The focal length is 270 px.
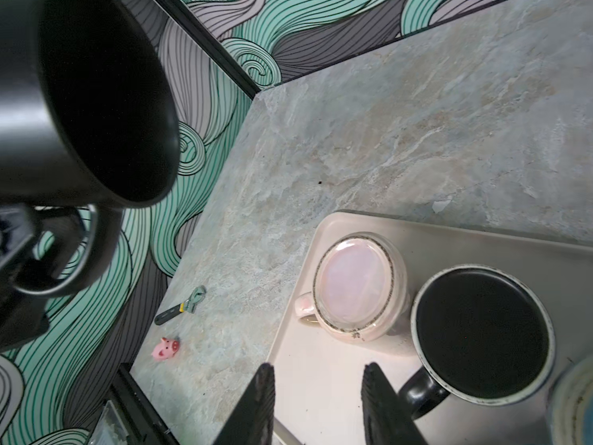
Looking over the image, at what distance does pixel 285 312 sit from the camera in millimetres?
373

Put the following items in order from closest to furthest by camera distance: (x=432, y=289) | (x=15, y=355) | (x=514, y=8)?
(x=432, y=289)
(x=514, y=8)
(x=15, y=355)

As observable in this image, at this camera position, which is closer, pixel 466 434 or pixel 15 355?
pixel 466 434

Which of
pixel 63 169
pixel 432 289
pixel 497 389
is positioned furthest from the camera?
pixel 432 289

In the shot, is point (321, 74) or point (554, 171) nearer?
point (554, 171)

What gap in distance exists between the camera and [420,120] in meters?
0.386

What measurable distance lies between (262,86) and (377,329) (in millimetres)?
753

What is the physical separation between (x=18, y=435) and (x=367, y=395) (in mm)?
749

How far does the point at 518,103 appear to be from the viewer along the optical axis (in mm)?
308

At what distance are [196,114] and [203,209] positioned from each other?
226mm

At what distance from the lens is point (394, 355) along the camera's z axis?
0.274 metres

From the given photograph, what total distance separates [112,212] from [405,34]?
1.930 feet

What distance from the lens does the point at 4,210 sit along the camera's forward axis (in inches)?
4.89

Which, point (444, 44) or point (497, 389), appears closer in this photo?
point (497, 389)

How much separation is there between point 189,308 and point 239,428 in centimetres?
51.0

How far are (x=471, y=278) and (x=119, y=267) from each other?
659 millimetres

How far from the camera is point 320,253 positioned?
0.387 metres

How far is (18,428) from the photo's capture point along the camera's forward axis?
51.8 cm

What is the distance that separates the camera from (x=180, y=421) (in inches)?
16.71

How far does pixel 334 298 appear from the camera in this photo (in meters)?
0.218

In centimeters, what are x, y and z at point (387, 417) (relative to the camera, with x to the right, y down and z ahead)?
(2.4, 4.7, 6.7)

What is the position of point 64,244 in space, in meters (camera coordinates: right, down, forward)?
(-0.112, 0.010, 0.138)

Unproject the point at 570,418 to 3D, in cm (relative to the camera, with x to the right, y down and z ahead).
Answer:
(12.7, 8.5, 11.6)
